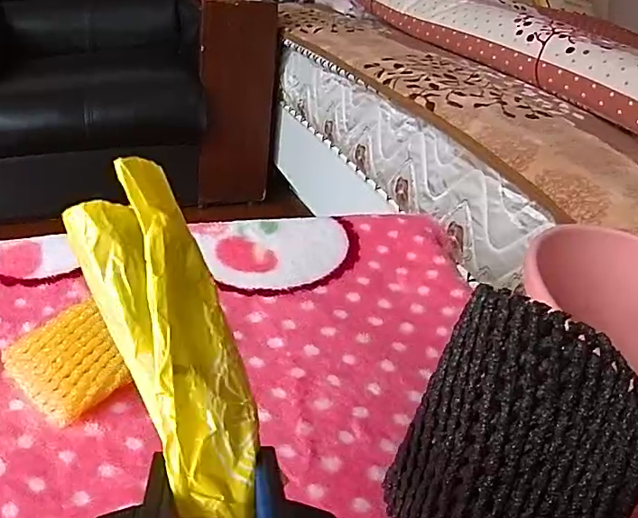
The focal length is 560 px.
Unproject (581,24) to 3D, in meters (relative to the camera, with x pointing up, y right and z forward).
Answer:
(0.830, 0.951, 1.681)

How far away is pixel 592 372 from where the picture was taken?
0.136 m

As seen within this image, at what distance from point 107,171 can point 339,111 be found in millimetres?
572

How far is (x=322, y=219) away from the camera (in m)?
0.358

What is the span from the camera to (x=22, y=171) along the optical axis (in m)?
1.159

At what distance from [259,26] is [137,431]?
3.888ft

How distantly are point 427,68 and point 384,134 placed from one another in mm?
148

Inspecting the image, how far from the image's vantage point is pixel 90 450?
0.641 feet

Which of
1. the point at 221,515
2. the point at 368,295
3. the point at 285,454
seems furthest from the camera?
the point at 368,295

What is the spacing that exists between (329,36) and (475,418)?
1.143 m

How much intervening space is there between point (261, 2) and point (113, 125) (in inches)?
17.64

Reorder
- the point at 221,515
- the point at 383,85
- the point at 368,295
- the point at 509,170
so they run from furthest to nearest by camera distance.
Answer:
the point at 383,85 > the point at 509,170 > the point at 368,295 > the point at 221,515

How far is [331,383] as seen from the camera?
25.2cm

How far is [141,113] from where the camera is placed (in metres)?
1.201

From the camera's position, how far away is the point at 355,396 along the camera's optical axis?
0.246 metres

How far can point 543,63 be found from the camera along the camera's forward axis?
33.65 inches

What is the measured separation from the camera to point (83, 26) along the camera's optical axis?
1.408 meters

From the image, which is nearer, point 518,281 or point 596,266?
point 596,266

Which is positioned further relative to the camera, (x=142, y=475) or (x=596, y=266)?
(x=596, y=266)

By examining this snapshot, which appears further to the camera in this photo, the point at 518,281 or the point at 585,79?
the point at 585,79

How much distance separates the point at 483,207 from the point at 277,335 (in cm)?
49.6

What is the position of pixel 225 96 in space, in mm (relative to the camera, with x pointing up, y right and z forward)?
(391, -211, 1276)

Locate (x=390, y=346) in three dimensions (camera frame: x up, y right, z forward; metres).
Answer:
(-0.043, 0.037, 0.280)
